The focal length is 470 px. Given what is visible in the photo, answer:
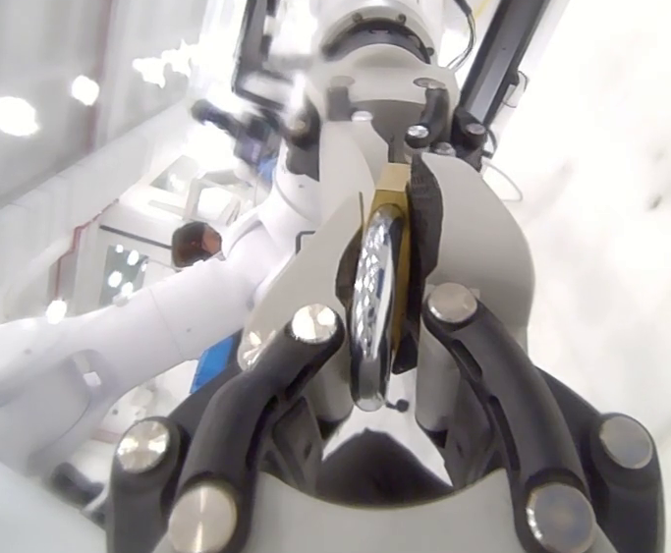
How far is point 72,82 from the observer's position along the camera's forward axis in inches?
191.53

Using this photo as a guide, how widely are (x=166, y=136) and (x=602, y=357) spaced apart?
21.284 ft

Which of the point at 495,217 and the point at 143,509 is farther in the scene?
the point at 495,217

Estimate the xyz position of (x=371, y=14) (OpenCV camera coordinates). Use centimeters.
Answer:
(1.7, -14.1, 24.1)

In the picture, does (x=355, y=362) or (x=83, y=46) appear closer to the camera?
(x=355, y=362)

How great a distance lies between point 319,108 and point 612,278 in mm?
236

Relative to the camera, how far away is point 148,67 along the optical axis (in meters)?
5.51

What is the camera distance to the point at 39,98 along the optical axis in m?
4.59

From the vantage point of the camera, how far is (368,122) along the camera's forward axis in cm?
19.3

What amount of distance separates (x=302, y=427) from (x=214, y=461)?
0.062 ft

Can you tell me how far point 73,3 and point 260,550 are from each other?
5.66 m

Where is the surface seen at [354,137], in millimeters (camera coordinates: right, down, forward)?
(6, -55, 187)

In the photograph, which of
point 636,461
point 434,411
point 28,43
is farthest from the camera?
point 28,43

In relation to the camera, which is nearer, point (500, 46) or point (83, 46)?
point (500, 46)

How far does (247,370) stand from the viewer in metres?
0.09

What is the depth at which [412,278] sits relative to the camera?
0.11 metres

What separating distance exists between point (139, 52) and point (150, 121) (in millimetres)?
893

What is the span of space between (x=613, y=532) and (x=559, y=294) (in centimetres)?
33.8

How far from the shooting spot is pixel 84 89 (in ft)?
16.52

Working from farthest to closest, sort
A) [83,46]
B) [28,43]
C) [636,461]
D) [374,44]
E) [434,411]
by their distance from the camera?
[83,46], [28,43], [374,44], [434,411], [636,461]

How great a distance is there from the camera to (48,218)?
5134 mm

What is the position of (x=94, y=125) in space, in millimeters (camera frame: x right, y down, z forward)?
(-2713, -1677, 5406)

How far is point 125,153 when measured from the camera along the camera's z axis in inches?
226.07
